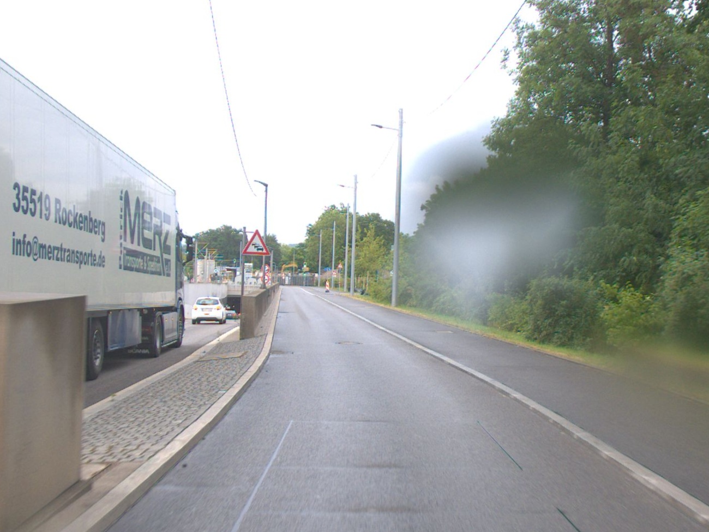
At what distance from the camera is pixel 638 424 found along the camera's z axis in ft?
31.4

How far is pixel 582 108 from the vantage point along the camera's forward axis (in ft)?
102

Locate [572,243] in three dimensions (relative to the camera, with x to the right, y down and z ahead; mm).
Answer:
(7125, -722, 28410)

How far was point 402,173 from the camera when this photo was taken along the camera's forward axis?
51.3 m

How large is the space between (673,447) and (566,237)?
22.6 metres

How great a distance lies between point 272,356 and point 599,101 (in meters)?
17.6

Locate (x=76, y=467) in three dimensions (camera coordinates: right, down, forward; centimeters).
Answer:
(-186, 130, 603)

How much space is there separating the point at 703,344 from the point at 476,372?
12.7ft

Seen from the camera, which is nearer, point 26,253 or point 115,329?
point 26,253

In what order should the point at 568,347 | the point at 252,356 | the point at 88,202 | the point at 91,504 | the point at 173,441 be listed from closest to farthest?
the point at 91,504 < the point at 173,441 < the point at 88,202 < the point at 252,356 < the point at 568,347

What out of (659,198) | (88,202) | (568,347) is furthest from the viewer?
(659,198)

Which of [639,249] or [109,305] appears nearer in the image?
[109,305]

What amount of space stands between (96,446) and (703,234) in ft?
46.8

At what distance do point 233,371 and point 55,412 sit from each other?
376 inches

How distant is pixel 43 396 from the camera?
5.39 metres

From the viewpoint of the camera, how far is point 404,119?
51.4 meters

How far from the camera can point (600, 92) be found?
3039 cm

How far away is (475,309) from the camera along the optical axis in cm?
3574

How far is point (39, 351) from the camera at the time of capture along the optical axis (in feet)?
17.5

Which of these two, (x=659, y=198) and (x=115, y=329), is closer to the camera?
(x=115, y=329)

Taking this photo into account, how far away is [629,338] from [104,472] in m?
14.0

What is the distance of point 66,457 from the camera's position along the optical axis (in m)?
5.84

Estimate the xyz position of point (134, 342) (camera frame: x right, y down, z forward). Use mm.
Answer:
(-4486, 1496, 18325)
